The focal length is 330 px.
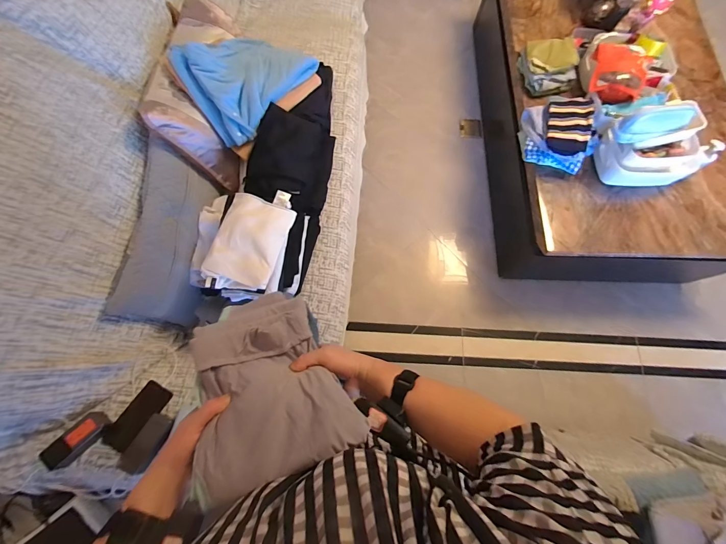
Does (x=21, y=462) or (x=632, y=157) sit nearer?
(x=21, y=462)

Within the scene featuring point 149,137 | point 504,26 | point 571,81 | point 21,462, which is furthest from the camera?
point 504,26

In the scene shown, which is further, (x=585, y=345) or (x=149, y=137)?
(x=585, y=345)

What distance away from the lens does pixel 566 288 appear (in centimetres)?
158.9

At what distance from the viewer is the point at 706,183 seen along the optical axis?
1.282 m

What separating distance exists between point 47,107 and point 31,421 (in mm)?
756

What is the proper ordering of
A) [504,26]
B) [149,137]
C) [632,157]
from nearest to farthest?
1. [149,137]
2. [632,157]
3. [504,26]

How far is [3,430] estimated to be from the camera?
2.334 feet

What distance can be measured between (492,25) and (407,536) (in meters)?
2.241

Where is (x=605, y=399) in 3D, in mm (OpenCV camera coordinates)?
(1013, 533, 1368)

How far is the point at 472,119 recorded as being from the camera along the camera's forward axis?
5.972ft

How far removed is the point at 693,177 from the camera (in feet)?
4.217

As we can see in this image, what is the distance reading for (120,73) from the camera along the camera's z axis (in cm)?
102.2

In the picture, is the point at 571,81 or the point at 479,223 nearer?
the point at 571,81

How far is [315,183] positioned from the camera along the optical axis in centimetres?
110.9

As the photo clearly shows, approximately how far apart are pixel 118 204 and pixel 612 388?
6.357 feet

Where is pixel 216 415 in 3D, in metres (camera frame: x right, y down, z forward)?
(-0.194, 0.190, 0.433)

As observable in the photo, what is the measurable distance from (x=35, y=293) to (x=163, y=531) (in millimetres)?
687

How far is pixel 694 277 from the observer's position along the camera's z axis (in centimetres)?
157.2

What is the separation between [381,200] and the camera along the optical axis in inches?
64.24

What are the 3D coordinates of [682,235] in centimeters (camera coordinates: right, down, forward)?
(118.4, -13.7, 121.2)

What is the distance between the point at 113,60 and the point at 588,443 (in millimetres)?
1943

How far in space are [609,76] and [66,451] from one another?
6.469ft
